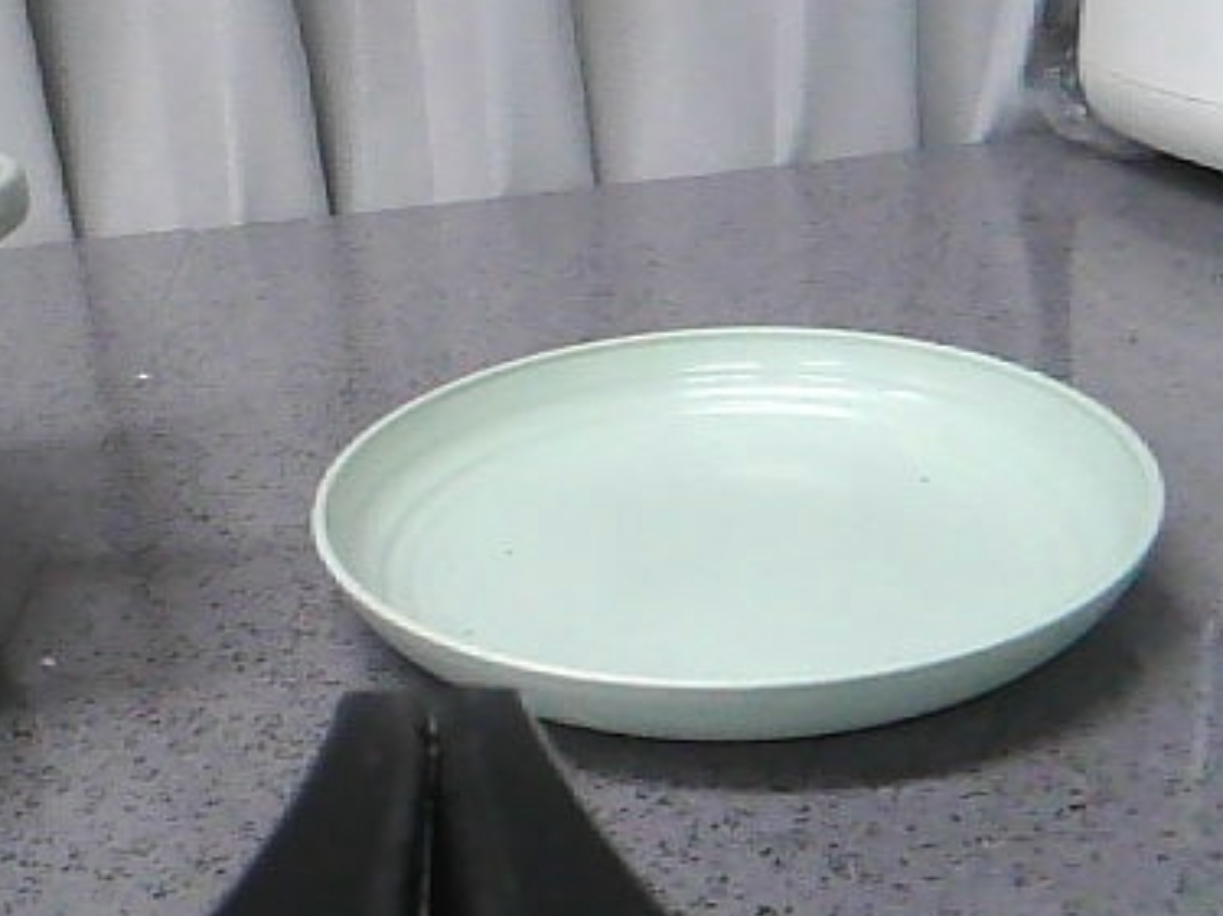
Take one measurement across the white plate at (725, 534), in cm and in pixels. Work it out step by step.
Physical size ≈ 18.6 cm
Opposite edges: (317, 534), (1152, 534)
Size in pixels = 1152 - 317 = 835 px
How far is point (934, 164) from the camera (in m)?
0.751
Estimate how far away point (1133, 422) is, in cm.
46.5
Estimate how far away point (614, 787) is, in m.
0.328
